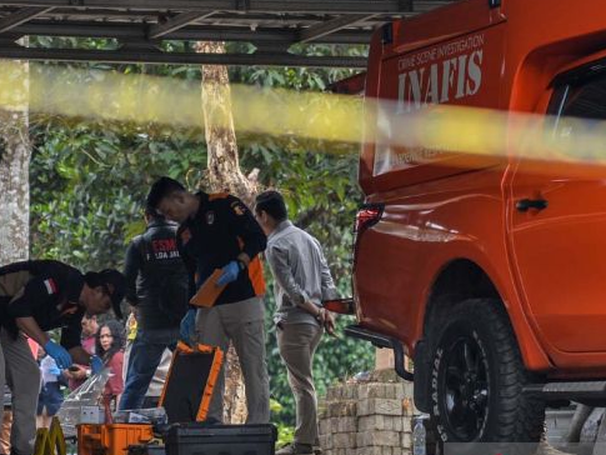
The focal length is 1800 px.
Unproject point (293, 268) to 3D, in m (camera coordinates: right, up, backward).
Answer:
(-0.08, -0.31, -13.87)

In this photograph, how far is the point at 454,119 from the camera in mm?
9988

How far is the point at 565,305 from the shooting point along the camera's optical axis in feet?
29.5

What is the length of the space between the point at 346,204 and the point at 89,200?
4.09 metres

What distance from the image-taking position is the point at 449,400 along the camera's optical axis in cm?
978

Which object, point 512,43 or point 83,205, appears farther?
point 83,205

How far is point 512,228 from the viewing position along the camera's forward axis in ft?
30.6

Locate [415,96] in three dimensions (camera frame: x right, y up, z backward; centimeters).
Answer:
(66, 77, -1057)

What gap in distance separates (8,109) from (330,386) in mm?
9363

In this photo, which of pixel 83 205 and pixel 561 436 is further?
pixel 83 205

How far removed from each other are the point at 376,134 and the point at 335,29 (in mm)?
4405

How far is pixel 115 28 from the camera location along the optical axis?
15.5 m

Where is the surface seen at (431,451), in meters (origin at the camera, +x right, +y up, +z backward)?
(1.00, -1.74, -13.93)

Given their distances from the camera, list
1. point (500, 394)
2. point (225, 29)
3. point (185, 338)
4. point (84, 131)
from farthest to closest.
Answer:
point (84, 131), point (225, 29), point (185, 338), point (500, 394)

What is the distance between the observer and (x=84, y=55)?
15.1 m

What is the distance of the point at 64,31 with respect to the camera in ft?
50.1

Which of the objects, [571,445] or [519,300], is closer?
[519,300]

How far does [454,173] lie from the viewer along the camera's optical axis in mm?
9935

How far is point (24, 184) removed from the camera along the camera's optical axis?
24236 mm

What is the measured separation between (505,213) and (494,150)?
0.38 metres

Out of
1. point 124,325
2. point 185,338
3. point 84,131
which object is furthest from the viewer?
point 84,131

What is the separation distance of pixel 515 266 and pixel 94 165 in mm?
17036

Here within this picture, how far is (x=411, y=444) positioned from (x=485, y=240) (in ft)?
19.6
